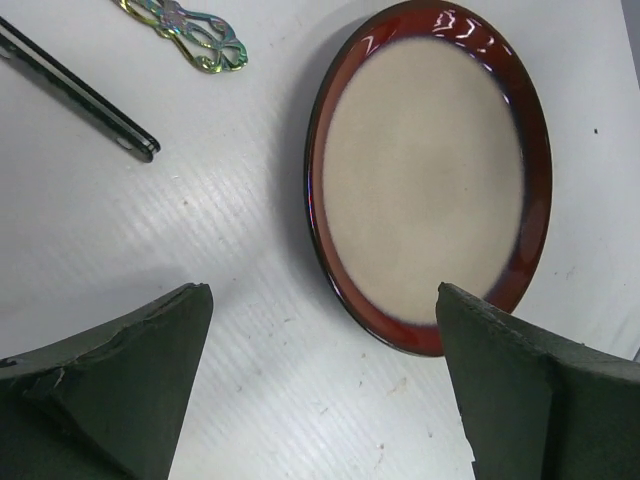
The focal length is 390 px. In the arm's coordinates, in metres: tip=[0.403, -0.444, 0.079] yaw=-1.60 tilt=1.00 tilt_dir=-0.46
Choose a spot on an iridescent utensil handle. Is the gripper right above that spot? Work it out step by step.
Iridescent utensil handle: at (170, 19)
Spot straight below the gripper: (264, 280)
Gap right in the picture ≈ -0.046 m
Gap up in the picture ≈ 0.113 m
Picture right, in the arm's axes = (cos(yaw), sin(yaw)) = (cos(-1.60), sin(-1.60)) = (-0.029, -1.000)
Picture up, in the arm's axes = (-sin(yaw), cos(yaw)) = (1.000, -0.029)
Move = gap right · picture right + gap up · picture up = -0.046 · (-0.029, -1.000) + 0.113 · (1.000, -0.029) = (0.114, 0.043) m
Target = tip + move = (0.403, -0.444) + (0.114, 0.043) = (0.517, -0.401) m
Length of the move = √(0.114² + 0.043²) = 0.122 m
Lined up (within 0.02 m)? 0.122 ≥ 0.02, so no
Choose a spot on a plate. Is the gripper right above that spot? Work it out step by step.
Plate: at (427, 154)
Spot straight below the gripper: (264, 280)
Gap right in the picture ≈ 0.108 m
Gap up in the picture ≈ 0.074 m
Picture right, in the arm's axes = (cos(yaw), sin(yaw)) = (cos(-1.60), sin(-1.60)) = (-0.029, -1.000)
Picture up, in the arm's axes = (-sin(yaw), cos(yaw)) = (1.000, -0.029)
Move = gap right · picture right + gap up · picture up = 0.108 · (-0.029, -1.000) + 0.074 · (1.000, -0.029) = (0.071, -0.110) m
Target = tip + move = (0.403, -0.444) + (0.071, -0.110) = (0.474, -0.554) m
Length of the move = √(0.071² + (-0.110)²) = 0.131 m
Lined up (within 0.02 m)? 0.131 ≥ 0.02, so no
